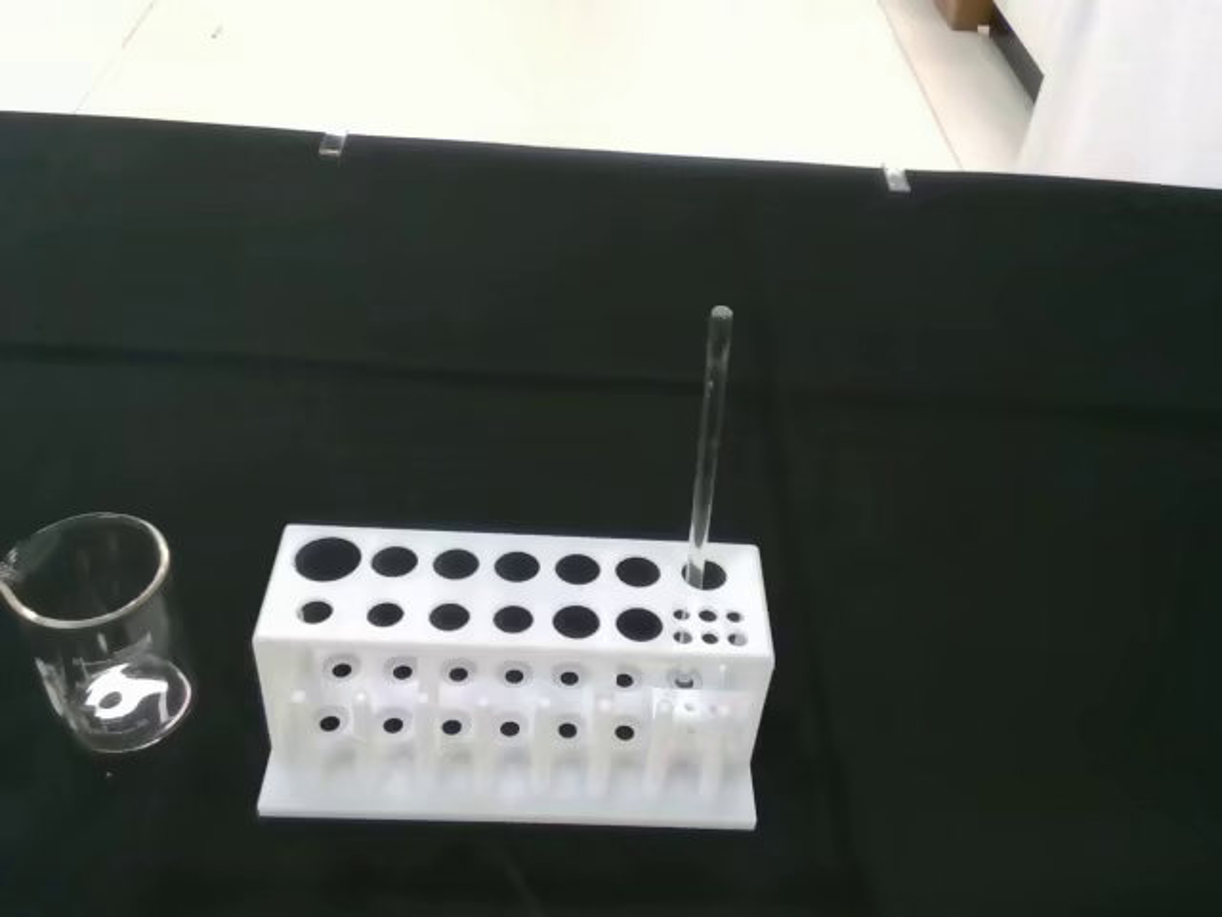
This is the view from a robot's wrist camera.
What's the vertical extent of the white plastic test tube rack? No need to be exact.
9 cm

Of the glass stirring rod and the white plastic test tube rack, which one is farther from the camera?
the white plastic test tube rack

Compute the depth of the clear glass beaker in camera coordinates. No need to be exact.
55 cm

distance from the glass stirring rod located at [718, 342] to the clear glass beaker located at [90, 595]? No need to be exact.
32 cm

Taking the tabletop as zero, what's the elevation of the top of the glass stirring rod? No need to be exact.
24 cm

